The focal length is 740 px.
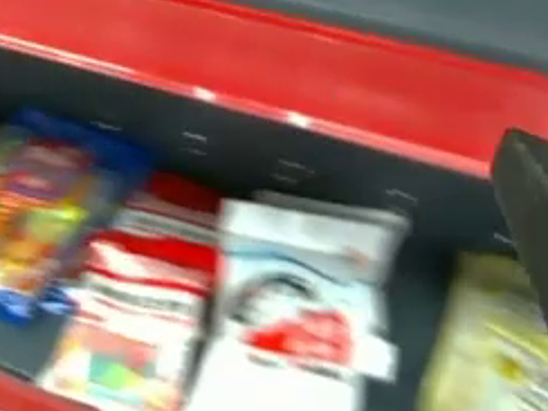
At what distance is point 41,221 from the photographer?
692 millimetres

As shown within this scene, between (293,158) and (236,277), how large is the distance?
154 mm

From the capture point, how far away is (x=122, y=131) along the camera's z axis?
0.792 m

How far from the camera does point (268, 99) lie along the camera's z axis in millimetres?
292

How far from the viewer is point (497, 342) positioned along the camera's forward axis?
0.667 metres

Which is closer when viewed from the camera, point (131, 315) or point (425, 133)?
point (425, 133)

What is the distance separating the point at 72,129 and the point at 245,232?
0.779 ft

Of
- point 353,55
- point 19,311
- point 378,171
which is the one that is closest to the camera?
point 353,55

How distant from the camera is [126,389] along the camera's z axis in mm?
601

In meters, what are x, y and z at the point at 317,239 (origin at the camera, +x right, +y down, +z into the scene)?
(0.038, 0.030, 0.686)

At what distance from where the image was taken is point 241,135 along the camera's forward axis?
750 mm

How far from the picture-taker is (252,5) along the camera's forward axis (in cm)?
28.9

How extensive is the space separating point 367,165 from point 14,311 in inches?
13.94

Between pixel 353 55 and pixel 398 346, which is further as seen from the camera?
pixel 398 346

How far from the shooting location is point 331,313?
2.117ft

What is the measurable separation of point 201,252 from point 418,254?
8.77 inches

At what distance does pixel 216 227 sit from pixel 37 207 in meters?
0.178

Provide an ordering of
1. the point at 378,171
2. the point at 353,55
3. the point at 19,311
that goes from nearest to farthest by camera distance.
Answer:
1. the point at 353,55
2. the point at 19,311
3. the point at 378,171

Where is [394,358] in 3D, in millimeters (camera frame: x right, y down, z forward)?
(102, 132, 675)

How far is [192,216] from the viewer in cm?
74.4

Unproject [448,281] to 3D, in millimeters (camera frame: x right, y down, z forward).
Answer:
(162, 72, 746)

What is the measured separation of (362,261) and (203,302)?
147 mm
